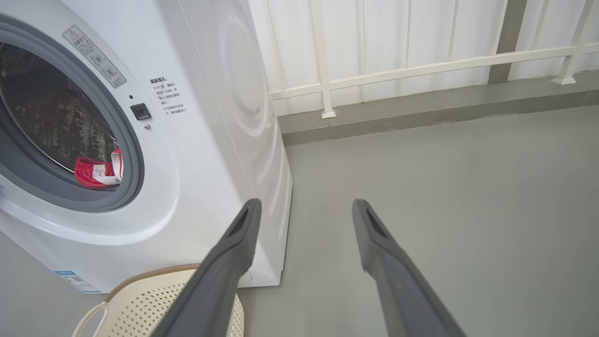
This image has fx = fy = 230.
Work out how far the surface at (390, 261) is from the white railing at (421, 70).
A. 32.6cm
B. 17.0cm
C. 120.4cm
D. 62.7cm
C

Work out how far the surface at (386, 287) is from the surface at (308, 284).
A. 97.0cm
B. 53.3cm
B

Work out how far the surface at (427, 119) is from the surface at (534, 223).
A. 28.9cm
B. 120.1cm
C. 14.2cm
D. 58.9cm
D

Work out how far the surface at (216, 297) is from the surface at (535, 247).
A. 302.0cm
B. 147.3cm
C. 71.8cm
C

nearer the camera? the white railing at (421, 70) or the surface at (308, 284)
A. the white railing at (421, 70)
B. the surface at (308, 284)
B

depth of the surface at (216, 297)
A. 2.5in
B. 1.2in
A

